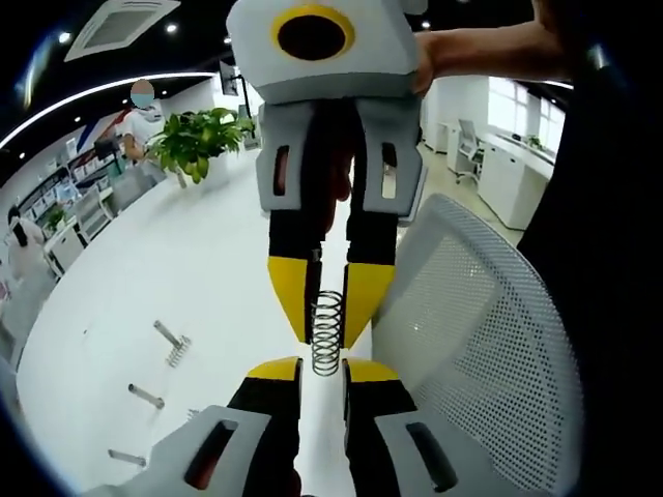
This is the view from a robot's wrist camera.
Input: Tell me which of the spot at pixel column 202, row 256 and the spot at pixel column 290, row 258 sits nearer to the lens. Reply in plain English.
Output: Between the spot at pixel column 290, row 258 and the spot at pixel column 202, row 256, the nearer to the camera turns out to be the spot at pixel column 290, row 258.
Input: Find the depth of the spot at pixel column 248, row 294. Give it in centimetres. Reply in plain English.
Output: The spot at pixel column 248, row 294 appears at a camera distance of 32 cm.
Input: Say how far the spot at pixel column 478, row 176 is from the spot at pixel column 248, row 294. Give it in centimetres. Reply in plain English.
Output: Measured point to point, the spot at pixel column 478, row 176 and the spot at pixel column 248, row 294 are 328 cm apart.
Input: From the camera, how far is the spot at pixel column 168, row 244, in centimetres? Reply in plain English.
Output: The camera sees the spot at pixel column 168, row 244 at a depth of 45 cm.
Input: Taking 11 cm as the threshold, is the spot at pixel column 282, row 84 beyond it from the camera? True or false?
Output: False
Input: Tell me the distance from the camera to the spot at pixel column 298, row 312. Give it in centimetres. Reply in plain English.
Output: The estimated depth of the spot at pixel column 298, row 312 from the camera is 10 cm.
